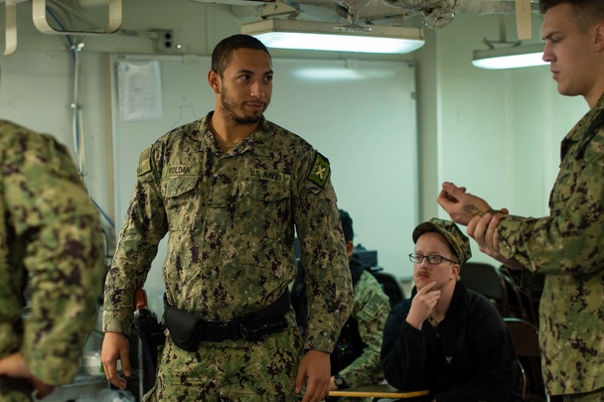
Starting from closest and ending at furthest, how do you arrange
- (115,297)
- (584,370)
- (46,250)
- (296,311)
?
(46,250), (584,370), (115,297), (296,311)

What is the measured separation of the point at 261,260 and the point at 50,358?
1.33 metres

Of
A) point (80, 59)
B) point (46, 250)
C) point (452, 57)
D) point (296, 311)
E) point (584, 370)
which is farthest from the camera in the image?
point (452, 57)

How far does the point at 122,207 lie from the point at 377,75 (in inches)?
80.0

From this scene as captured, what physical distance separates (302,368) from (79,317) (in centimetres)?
134

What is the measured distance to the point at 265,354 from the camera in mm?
3271

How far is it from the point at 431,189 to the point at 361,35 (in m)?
2.04

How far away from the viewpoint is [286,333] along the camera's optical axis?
3.33 metres

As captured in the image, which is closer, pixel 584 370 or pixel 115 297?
pixel 584 370

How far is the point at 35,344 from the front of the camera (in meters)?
2.05

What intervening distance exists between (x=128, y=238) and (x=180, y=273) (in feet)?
0.78

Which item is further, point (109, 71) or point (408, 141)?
point (408, 141)

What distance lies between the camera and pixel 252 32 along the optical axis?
5.40 meters

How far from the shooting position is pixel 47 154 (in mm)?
2117

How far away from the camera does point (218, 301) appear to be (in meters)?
3.27

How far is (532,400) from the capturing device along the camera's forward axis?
5341 millimetres

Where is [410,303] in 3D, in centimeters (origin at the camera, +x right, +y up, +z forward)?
(46, -43, 465)

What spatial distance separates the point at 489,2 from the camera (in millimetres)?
5786

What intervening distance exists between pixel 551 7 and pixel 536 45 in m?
3.79

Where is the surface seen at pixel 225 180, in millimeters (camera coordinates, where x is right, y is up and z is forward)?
(-235, 64, 3349)

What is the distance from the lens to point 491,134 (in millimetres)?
7575

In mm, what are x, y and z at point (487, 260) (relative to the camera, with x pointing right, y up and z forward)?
(1253, -404, 7440)

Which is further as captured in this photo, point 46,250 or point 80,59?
point 80,59
